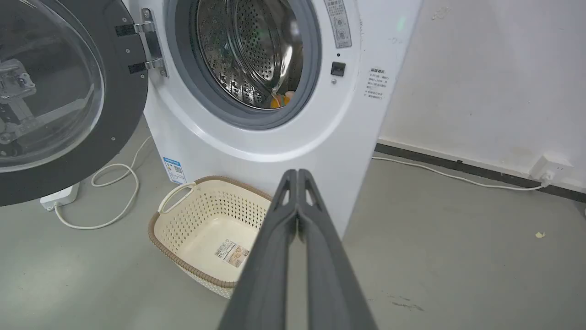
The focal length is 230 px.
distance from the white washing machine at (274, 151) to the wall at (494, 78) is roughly 31.1 inches
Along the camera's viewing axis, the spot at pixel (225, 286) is 16.5 inches out.
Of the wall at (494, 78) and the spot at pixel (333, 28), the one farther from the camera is the wall at (494, 78).
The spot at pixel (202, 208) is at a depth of 26.2 inches.
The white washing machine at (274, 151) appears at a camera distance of 21.6 inches.
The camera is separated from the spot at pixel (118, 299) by 20.5 inches.
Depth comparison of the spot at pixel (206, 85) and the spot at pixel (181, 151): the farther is the spot at pixel (181, 151).
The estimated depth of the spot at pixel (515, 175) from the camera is 33.9 inches.
